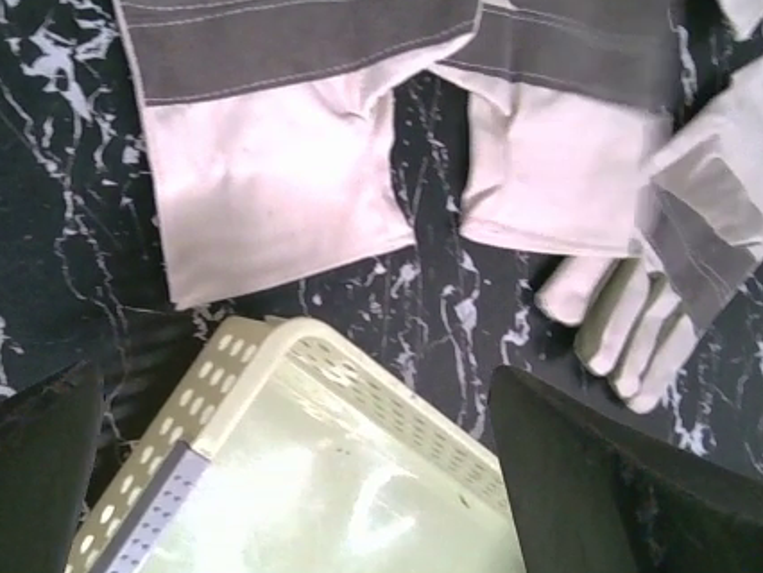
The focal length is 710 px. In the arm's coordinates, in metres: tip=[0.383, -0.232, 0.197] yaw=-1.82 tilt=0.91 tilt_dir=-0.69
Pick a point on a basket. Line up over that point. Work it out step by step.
Basket: pixel (298, 548)
Going straight down, the gripper lands at: (100, 306)
Offset right in the picture ≈ 0.098 m
Offset up in the picture ≈ -0.130 m
Picture right, in the arm's axes = (cos(yaw), sin(yaw)) = (cos(-1.82), sin(-1.82)) = (-0.247, -0.969)
Picture up, in the arm's axes = (-sin(yaw), cos(yaw)) = (0.969, -0.247)
Move = offset right × picture right + offset up × picture up = 0.098 × (-0.247, -0.969) + (-0.130) × (0.969, -0.247) = (-0.150, -0.063) m
Target = tip + move = (0.383, -0.232) + (-0.150, -0.063) = (0.233, -0.295) m
Distance to move = √((-0.150)² + (-0.063)²) = 0.163 m
Lined up before the move (within 0.02 m)? 0.163 ≥ 0.02, so no
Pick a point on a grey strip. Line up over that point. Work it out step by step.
Grey strip: pixel (206, 52)
Going straight down, the gripper lands at: (100, 306)
Offset right in the picture ≈ 0.043 m
Offset up in the picture ≈ 0.111 m
Picture right, in the arm's axes = (cos(yaw), sin(yaw)) = (cos(-1.82), sin(-1.82)) = (-0.247, -0.969)
Picture up, in the arm's axes = (-sin(yaw), cos(yaw)) = (0.969, -0.247)
Move = offset right × picture right + offset up × picture up = 0.043 × (-0.247, -0.969) + 0.111 × (0.969, -0.247) = (0.097, -0.069) m
Target = tip + move = (0.383, -0.232) + (0.097, -0.069) = (0.480, -0.301) m
Distance to move = √(0.097² + (-0.069)²) = 0.119 m
Lined up before the move (within 0.02 m)? 0.119 ≥ 0.02, so no
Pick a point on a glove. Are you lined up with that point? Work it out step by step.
Glove: pixel (269, 51)
Going straight down, the gripper lands at: (100, 306)
Offset right in the picture ≈ 0.072 m
Offset up in the picture ≈ 0.115 m
Picture right, in the arm's axes = (cos(yaw), sin(yaw)) = (cos(-1.82), sin(-1.82)) = (-0.247, -0.969)
Picture up, in the arm's axes = (-sin(yaw), cos(yaw)) = (0.969, -0.247)
Move = offset right × picture right + offset up × picture up = 0.072 × (-0.247, -0.969) + 0.115 × (0.969, -0.247) = (0.094, -0.098) m
Target = tip + move = (0.383, -0.232) + (0.094, -0.098) = (0.477, -0.330) m
Distance to move = √(0.094² + (-0.098)²) = 0.136 m
Lined up (within 0.02 m)? 0.136 ≥ 0.02, so no
